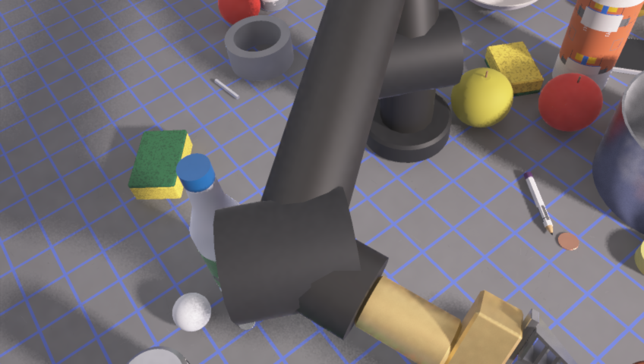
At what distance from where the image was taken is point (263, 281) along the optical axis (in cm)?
38.6

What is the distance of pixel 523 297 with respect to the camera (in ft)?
1.987

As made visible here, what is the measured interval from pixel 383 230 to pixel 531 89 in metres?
0.318

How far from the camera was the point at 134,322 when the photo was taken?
24.73 inches

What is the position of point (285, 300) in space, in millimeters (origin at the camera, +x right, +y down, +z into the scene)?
(-27, 88, 395)

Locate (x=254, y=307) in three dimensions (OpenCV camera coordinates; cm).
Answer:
(-5.0, 9.3, 39.5)

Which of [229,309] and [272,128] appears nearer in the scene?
[229,309]

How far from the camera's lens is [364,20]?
469 mm

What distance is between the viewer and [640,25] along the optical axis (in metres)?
0.856

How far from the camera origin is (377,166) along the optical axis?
73.4 centimetres

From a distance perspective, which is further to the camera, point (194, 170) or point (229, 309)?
point (194, 170)

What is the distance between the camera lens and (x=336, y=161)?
0.425 m

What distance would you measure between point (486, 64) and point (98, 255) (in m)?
0.625

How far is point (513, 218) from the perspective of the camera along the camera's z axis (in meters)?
0.668

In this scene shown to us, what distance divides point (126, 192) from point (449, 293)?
0.452m

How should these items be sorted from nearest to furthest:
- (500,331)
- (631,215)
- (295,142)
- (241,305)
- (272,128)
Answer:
(500,331)
(241,305)
(295,142)
(631,215)
(272,128)

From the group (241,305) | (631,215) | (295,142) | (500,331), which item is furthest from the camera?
(631,215)

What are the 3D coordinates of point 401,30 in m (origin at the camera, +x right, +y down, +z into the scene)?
(0.090, -0.172, 0.607)

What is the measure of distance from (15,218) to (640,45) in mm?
946

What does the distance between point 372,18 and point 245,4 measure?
48.0 cm

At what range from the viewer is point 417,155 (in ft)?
2.350

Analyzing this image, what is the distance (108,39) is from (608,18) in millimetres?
792

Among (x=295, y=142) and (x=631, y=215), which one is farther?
(x=631, y=215)
